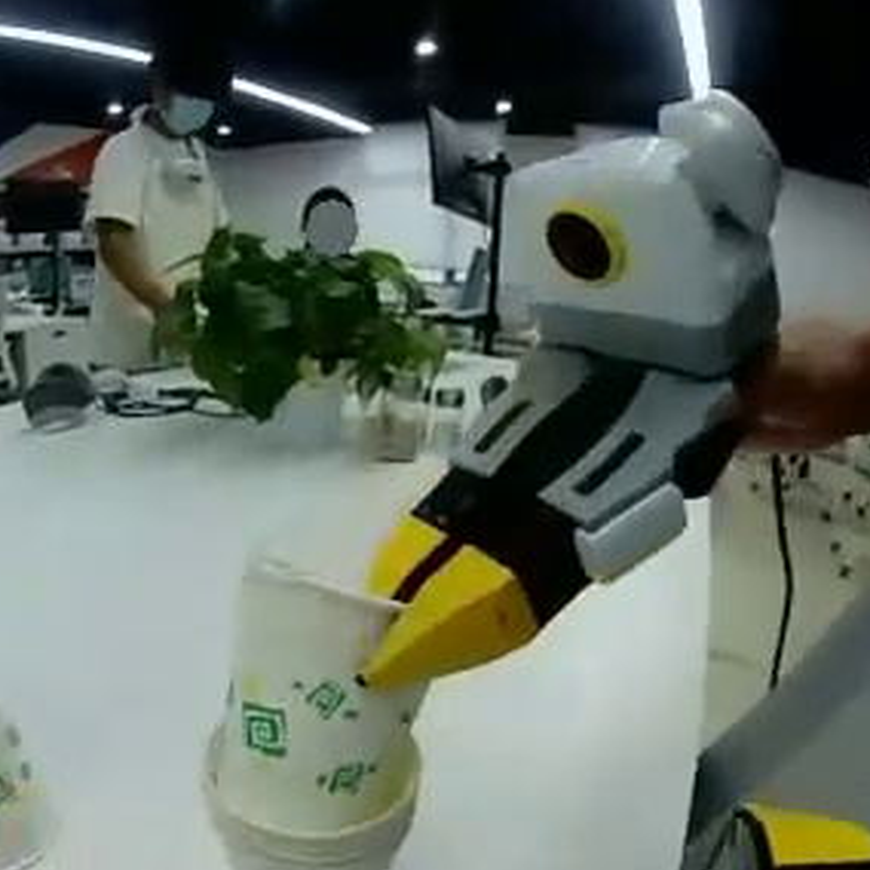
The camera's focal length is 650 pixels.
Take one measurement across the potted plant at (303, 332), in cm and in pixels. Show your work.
Physical size ≈ 39.0 cm
Edges: (162, 312), (444, 353)
Apparent size = sqrt((444 - 162)^2 + (353 - 312)^2) = 285 px
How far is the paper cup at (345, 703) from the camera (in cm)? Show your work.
Physical size ≈ 5.7 cm
Edges: (230, 690), (416, 711)
Apparent size = sqrt((416 - 230)^2 + (711 - 690)^2) = 187 px
Depth = focal length * physical size / apparent size = 650 * 5.7 / 187 = 19.8 cm
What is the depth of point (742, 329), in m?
0.158
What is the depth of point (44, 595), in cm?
49.2
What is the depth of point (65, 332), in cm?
298.5
